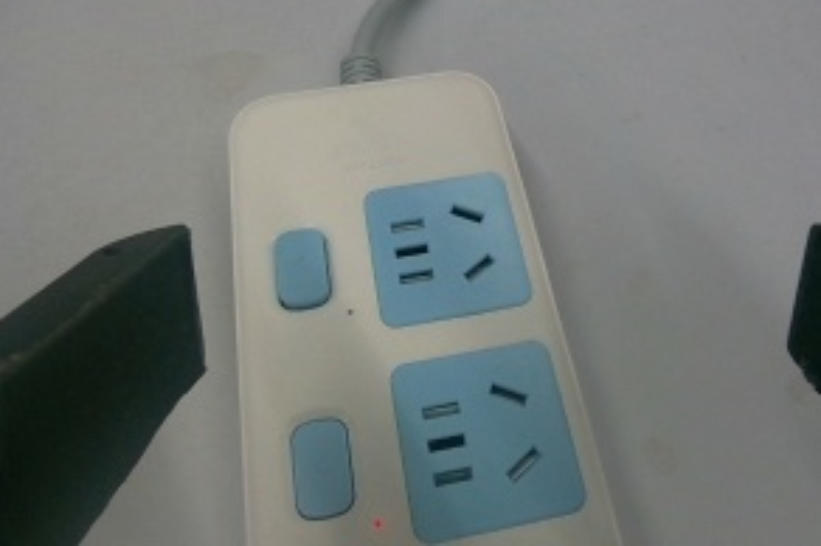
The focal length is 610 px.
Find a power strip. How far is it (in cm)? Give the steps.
Position in the image: (409, 319)
Endpoints: (236, 322), (554, 308)
Apparent span = sqrt((554 - 236)^2 + (322 - 308)^2) = 318 px
True span: about 6.9 cm
Distance = focal length * true span / apparent span = 610 * 6.9 / 318 = 13.2 cm
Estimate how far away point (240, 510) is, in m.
0.141
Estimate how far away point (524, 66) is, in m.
0.199
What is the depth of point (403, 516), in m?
0.115
